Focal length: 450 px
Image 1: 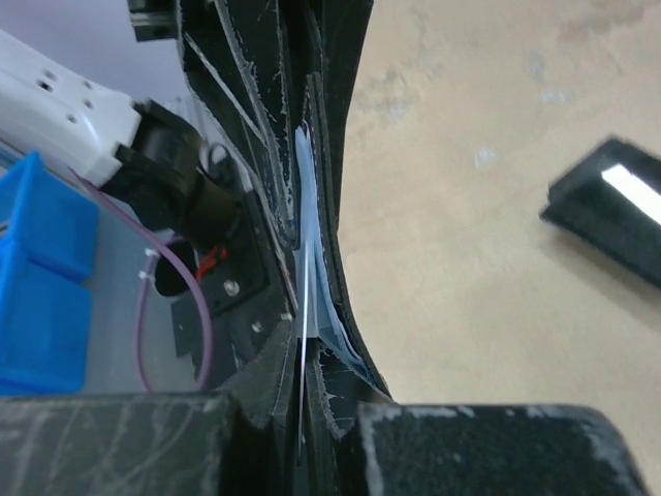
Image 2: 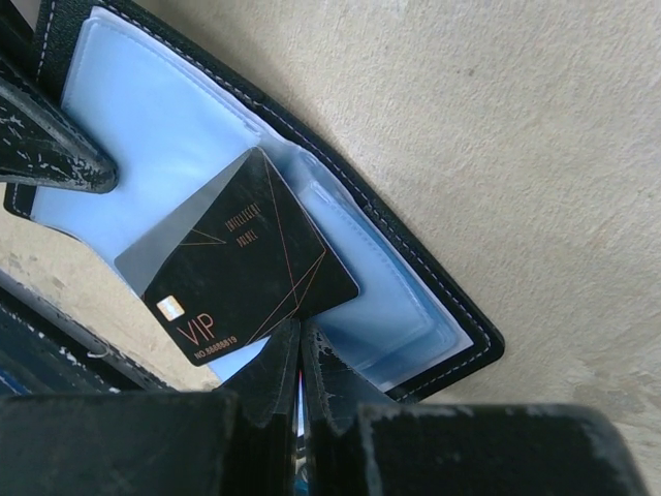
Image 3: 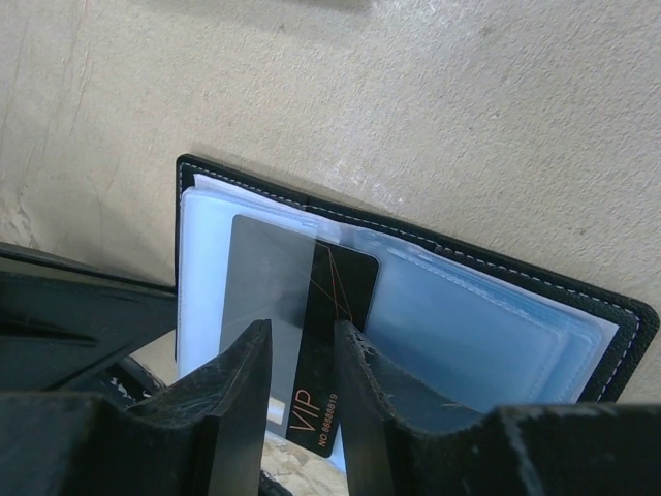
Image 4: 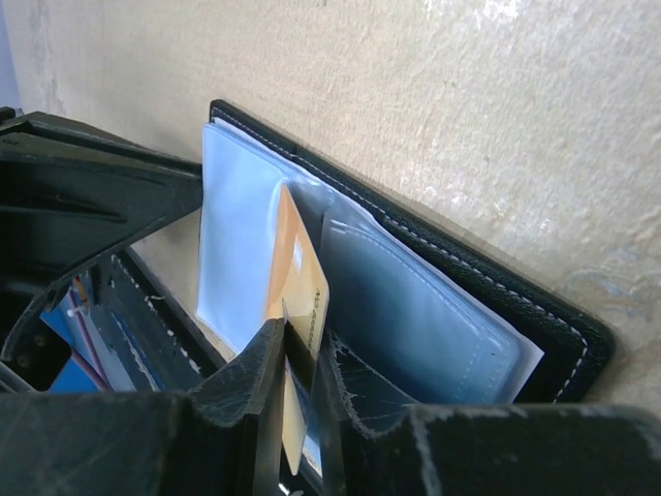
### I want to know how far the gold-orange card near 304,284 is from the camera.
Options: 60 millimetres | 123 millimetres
123 millimetres

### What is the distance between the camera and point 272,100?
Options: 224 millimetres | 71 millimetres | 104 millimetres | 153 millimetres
153 millimetres

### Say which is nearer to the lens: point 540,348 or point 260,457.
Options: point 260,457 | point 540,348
point 260,457

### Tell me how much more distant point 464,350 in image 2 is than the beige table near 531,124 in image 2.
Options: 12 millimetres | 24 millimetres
24 millimetres

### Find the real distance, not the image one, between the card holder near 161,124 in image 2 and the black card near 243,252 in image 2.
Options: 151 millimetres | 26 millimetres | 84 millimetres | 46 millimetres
46 millimetres

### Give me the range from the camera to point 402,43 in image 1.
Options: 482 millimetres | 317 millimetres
482 millimetres

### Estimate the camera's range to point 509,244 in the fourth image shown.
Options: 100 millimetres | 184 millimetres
100 millimetres

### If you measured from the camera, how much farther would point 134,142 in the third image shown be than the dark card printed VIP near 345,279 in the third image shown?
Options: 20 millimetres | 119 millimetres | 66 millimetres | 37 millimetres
37 millimetres

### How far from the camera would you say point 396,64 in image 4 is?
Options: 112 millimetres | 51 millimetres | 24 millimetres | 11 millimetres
112 millimetres

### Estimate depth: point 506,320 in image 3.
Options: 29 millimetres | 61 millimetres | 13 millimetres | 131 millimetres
131 millimetres

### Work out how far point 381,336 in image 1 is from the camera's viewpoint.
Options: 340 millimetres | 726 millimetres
340 millimetres

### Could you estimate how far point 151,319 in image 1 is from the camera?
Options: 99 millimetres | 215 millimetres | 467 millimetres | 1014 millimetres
467 millimetres

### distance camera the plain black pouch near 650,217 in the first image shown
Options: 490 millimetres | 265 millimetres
265 millimetres

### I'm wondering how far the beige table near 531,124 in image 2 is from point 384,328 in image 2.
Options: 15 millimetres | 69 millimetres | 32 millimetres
69 millimetres

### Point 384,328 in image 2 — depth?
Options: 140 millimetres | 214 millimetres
140 millimetres

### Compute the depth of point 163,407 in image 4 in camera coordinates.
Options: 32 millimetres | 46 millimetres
32 millimetres

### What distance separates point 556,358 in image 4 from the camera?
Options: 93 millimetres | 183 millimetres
93 millimetres

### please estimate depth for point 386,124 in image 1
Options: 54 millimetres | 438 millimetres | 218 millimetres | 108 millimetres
438 millimetres

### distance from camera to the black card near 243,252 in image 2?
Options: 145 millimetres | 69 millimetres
145 millimetres

